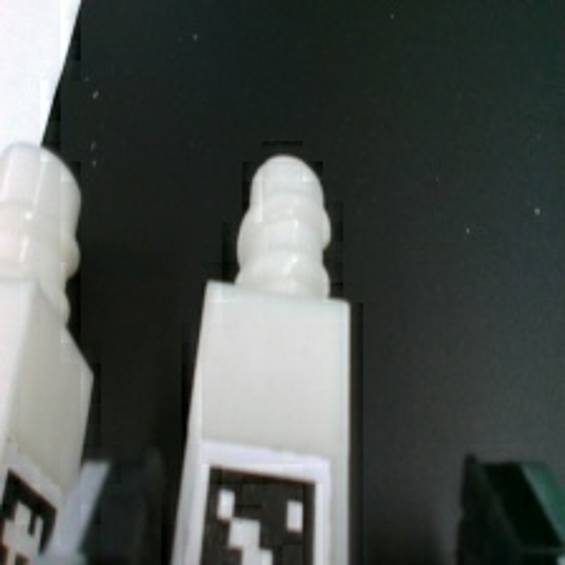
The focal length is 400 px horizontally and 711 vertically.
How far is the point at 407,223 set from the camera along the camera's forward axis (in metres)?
0.13

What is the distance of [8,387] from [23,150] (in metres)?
0.04

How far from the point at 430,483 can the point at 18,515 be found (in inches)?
3.66

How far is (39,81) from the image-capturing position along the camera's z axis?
0.14m

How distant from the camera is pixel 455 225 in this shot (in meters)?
0.13

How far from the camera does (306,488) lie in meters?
0.07

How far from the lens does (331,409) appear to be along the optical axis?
0.251 feet

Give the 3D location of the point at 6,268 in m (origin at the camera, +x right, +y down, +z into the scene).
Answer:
(-0.064, -0.001, 0.092)

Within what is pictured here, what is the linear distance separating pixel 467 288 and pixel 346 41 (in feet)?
0.22

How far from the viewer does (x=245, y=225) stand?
0.10 meters

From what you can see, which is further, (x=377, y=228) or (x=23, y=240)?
(x=377, y=228)

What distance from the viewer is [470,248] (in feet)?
0.41

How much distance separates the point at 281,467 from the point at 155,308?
5.8 cm

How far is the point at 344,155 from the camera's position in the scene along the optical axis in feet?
0.44

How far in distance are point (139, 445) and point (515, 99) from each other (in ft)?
0.45

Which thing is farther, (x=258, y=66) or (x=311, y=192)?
(x=258, y=66)

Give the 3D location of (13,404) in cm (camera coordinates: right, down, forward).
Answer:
(-5.3, 1.4, 7.7)

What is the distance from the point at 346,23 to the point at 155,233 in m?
0.08

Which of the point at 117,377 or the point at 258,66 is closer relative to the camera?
the point at 117,377

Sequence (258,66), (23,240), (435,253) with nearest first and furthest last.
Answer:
(23,240) → (435,253) → (258,66)

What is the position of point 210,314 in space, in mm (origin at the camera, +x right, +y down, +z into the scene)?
(-16, 4, 82)

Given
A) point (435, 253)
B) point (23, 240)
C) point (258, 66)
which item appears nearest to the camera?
point (23, 240)

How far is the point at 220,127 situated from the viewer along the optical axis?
0.445 feet
